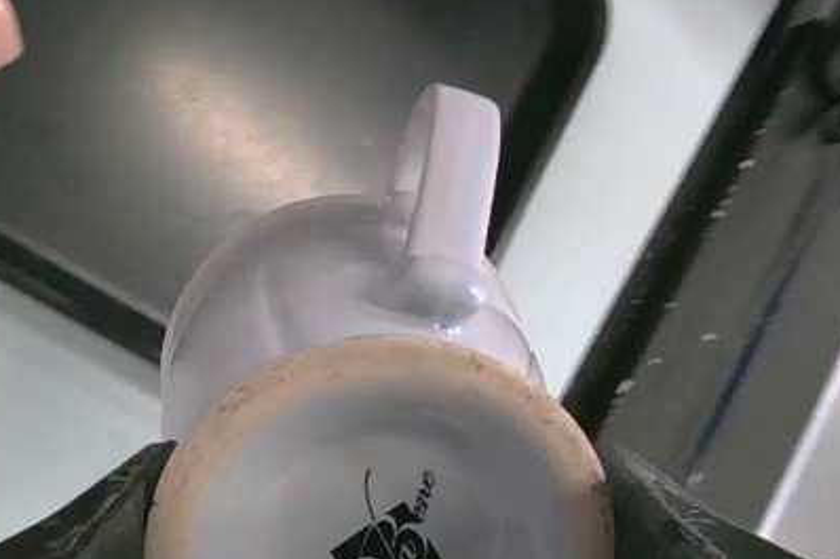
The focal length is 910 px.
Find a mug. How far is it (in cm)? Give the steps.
Position in the image: (378, 526)
Endpoints: (153, 506), (544, 392)
Size in pixels = √((544 - 153)² + (506 - 392)²) = 407 px
Real size ≈ 5.5 cm
Depth = focal length × real size / size in pixels = 910 × 5.5 / 407 = 12.3 cm
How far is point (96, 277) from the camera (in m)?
0.312
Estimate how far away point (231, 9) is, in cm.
33.3
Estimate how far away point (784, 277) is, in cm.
47.4
